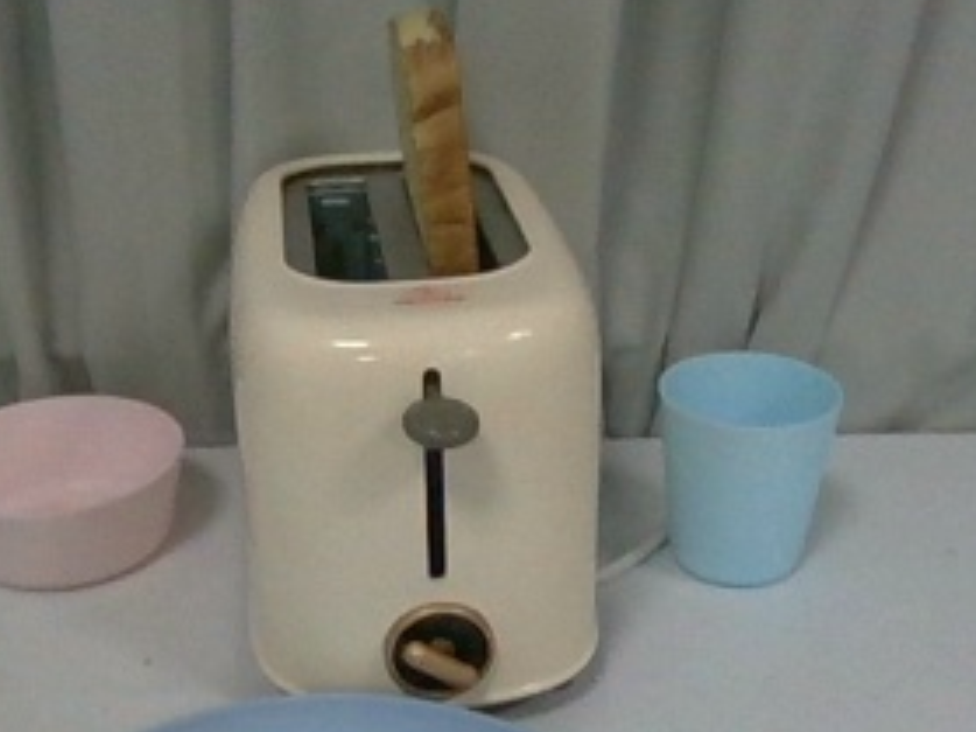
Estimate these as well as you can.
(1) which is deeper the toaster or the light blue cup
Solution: light blue cup
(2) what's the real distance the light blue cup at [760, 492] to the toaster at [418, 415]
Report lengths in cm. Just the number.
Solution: 20.0
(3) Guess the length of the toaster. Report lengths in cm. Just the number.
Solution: 18.6
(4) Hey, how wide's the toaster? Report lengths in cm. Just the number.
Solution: 12.6
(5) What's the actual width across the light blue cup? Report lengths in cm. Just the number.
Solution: 6.5
